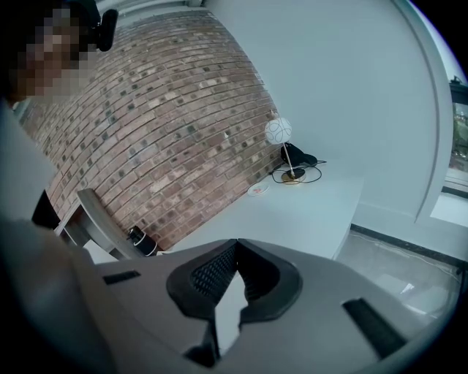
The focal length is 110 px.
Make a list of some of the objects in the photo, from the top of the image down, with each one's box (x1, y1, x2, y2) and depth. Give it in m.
white globe table lamp: [265, 117, 305, 184], 0.442 m
white round plate: [247, 183, 269, 196], 0.719 m

